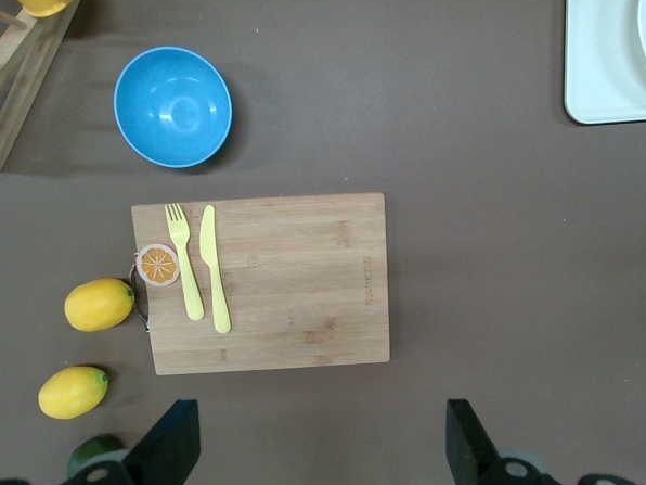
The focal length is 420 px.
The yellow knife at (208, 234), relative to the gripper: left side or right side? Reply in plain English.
To center on the yellow knife at (208, 234), the arm must translate left.

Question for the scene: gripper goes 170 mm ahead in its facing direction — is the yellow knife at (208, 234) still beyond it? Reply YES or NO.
YES

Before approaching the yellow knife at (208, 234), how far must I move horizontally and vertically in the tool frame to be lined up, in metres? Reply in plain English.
To center the yellow knife at (208, 234) on the tool axis, the gripper moves 0.177 m left and 0.048 m up.

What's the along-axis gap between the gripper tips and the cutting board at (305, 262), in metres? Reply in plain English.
Ignoring sideways offset, the cutting board at (305, 262) is ahead of the fingertips along the approach axis by 0.405 m.

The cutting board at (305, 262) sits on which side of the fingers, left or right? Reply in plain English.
Compared with the jaws, the cutting board at (305, 262) is off to the left.

